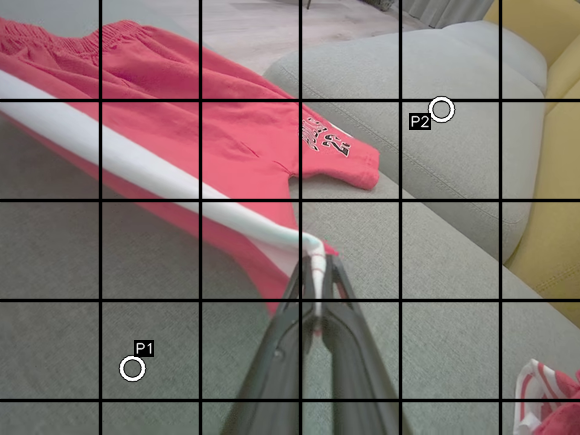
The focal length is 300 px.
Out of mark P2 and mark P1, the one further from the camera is mark P2.
